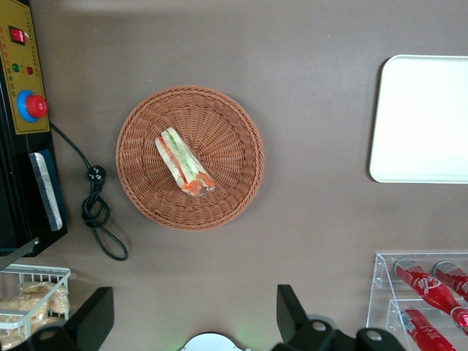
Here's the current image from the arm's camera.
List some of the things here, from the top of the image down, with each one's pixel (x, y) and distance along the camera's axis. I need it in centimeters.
- white tray: [420, 135]; 61.9 cm
- brown wicker basket: [225, 140]; 60.0 cm
- wrapped sandwich: [189, 175]; 50.3 cm
- red soda bottle: [447, 272]; 65.3 cm
- clear plastic bin: [389, 294]; 69.5 cm
- red soda bottle: [438, 295]; 55.7 cm
- plastic-wrapped bread: [58, 302]; 63.5 cm
- plastic-wrapped bread: [26, 303]; 59.9 cm
- red soda bottle: [427, 338]; 53.7 cm

